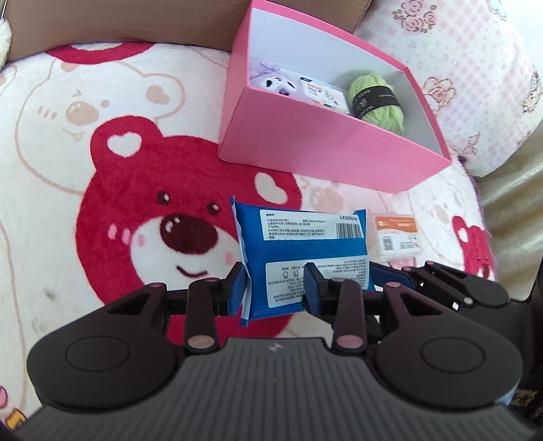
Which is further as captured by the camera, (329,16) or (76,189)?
(329,16)

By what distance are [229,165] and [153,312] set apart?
213 millimetres

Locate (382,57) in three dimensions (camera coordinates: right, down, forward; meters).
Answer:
(0.178, -0.248, 0.333)

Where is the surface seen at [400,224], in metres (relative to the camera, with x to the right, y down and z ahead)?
(0.165, 0.020, 0.299)

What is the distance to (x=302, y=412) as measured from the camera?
0.038m

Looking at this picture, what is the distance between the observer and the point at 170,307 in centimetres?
9.0

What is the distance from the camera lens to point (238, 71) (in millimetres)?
220

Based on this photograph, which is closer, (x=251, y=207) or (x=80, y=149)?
(x=251, y=207)

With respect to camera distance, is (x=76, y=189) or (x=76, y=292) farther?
(x=76, y=189)

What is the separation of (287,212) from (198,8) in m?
0.307

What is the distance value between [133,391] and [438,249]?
1.449ft

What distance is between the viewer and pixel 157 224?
214 millimetres

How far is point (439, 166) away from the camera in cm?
28.0

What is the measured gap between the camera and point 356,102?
0.363 metres

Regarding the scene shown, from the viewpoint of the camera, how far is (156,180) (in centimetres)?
22.9

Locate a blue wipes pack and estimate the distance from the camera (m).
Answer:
[305,251], 0.164 m

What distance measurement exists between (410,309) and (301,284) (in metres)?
0.084

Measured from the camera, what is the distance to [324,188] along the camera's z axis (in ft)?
1.022
